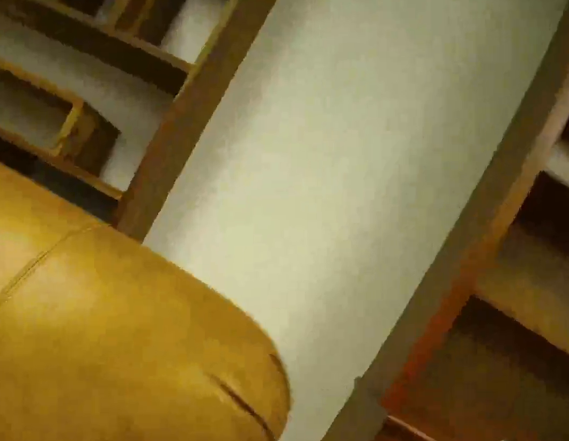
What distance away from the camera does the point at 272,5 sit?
1582 millimetres

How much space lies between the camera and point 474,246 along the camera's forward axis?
125.1cm

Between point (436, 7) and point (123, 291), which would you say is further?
point (436, 7)

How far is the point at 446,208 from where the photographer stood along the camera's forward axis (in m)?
1.544

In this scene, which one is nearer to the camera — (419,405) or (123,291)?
(123,291)

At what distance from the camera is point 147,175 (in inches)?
50.65

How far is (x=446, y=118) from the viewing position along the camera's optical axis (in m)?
1.569

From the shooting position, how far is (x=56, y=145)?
1254 mm

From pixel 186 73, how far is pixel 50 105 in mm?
521

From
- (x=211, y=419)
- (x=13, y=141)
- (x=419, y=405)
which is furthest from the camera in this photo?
(x=419, y=405)

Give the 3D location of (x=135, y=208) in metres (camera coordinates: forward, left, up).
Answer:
(1.300, 0.362, 0.044)

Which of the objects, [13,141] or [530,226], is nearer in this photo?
[13,141]

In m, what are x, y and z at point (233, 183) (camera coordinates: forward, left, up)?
(1.542, 0.138, 0.115)

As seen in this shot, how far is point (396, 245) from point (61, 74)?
1116 millimetres

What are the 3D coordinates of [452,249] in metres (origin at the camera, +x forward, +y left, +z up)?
(1.400, -0.426, -0.066)

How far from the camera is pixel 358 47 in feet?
5.205

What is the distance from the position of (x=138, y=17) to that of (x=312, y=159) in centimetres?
60.4

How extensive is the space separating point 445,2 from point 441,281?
81.1 cm

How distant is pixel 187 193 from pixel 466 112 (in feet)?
2.632

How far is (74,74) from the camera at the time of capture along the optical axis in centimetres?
158.1

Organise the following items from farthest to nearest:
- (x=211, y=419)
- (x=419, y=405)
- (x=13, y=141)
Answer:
(x=419, y=405) → (x=13, y=141) → (x=211, y=419)

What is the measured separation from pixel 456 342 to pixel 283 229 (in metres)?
0.558

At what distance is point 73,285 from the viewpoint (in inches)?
19.12
